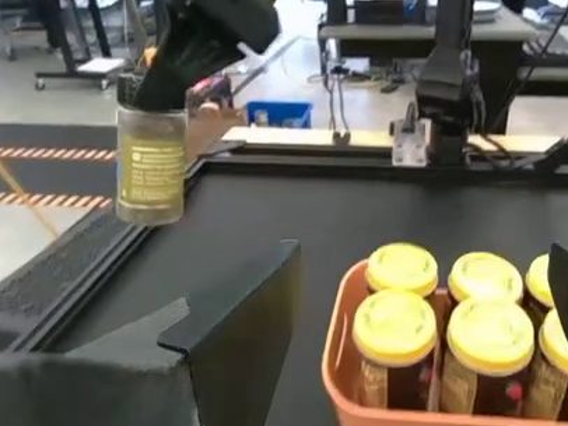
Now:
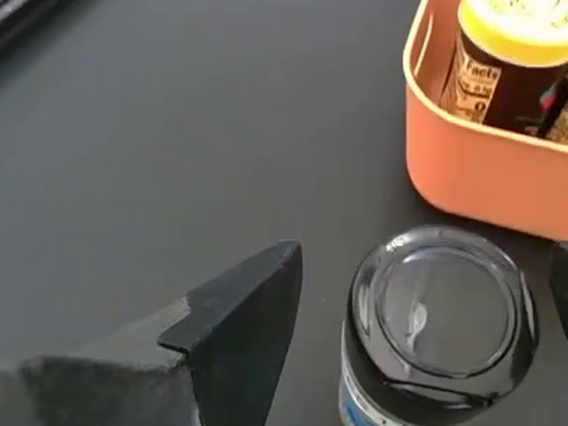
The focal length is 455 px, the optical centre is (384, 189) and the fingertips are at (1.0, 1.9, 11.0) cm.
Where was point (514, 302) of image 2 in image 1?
out of view
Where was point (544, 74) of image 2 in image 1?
[415, 367]
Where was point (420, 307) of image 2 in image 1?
out of view
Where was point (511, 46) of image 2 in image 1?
[387, 356]
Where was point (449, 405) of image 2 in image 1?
out of view
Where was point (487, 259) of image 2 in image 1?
out of view
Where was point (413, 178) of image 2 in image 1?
out of view
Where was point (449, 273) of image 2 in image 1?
out of view
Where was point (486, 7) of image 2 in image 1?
[367, 331]
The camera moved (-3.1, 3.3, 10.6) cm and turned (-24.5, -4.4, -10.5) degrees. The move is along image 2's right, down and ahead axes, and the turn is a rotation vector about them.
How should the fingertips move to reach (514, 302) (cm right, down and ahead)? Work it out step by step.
In image 1: out of view, so can't triangulate
Depth ≈ 10.3 cm
Right of the camera = (x - centre x) × depth / focal length = (514 - 384) × 10.3 / 455 = 2.9 cm
Down from the camera = (y - centre y) × depth / focal length = (302 - 189) × 10.3 / 455 = 2.6 cm
From the fingertips = (right, down, depth) - fingertips = (2.9, 2.6, 10.3) - (1.0, 1.9, 11.0) = (1.9, 0.7, -0.7) cm
Between the fingers? yes
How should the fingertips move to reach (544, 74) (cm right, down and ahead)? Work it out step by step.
In image 1: (415, 367)
Lens distortion: small
Without the rotation = (415, 367) rotated by (24.5, 4.4, 10.5) degrees = (434, 171)
Shift in x = 434 - 544 = -110 px
Pixels from centre = 434 - 384 = 50 px
Depth = (focal length × move right - pixels from centre × move ahead) / shift = (455 × (-3.1) - 50 × 10.6) / (-110) = (-1410.5 - 530) / (-110) = -1940.5 / (-110) = 17.6 cm
Right of the camera = (x - centre x) × depth / focal length = (544 - 384) × 17.6 / 455 = 6.2 cm
Down from the camera = (y - centre y) × depth / focal length = (74 - 189) × 17.6 / 455 = -4.4 cm
From the fingertips = (right, down, depth) - fingertips = (6.2, -4.4, 17.6) - (1.0, 1.9, 11.0) = (5.2, -6.3, 6.6) cm
Between the fingers? no
